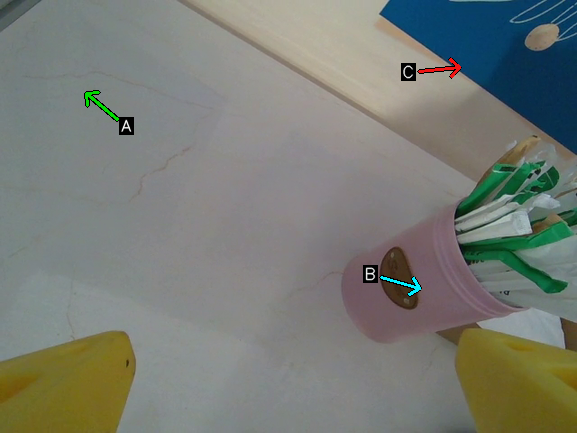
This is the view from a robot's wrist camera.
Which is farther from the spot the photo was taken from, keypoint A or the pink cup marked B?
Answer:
Keypoint A is deeper.
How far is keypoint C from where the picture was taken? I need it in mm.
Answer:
It's roughly 498 mm from the lens.
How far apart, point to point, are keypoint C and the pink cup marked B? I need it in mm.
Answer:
Approximately 357 mm.
